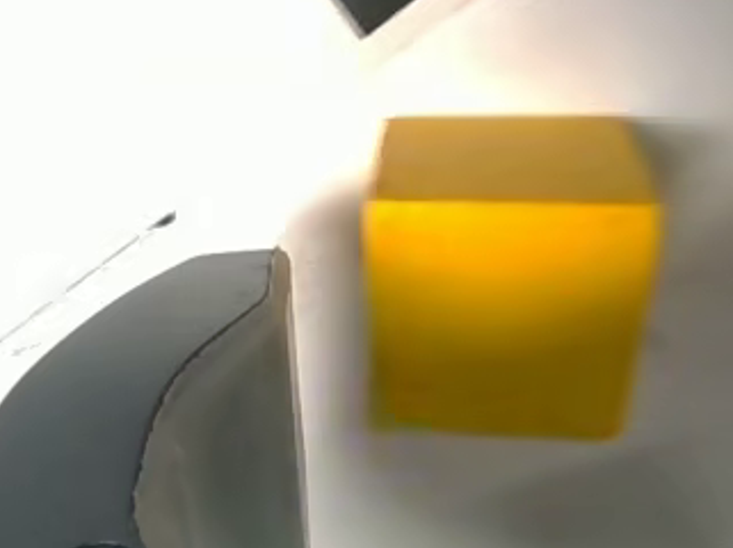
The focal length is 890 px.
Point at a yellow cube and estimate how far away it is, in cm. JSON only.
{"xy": [512, 277], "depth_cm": 12.7}
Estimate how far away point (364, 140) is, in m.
0.162
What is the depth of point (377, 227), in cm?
12.8
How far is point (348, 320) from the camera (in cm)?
18.2
